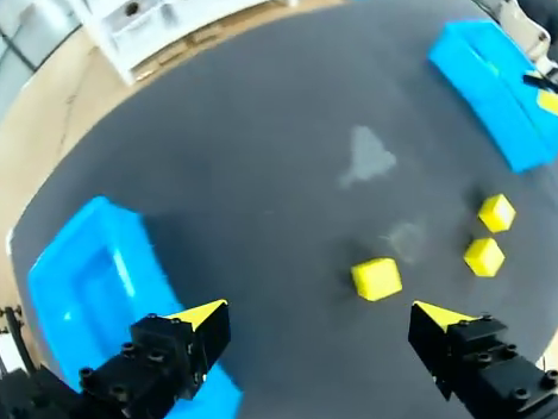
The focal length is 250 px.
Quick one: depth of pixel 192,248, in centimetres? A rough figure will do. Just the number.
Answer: 24
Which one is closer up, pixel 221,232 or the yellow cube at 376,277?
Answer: yellow cube at 376,277
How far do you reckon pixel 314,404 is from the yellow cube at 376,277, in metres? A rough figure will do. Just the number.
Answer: 0.15
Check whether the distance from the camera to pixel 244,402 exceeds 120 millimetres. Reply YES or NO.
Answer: YES
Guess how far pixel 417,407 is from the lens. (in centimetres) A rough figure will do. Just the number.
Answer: 19
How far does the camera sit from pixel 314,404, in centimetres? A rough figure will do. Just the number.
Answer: 20
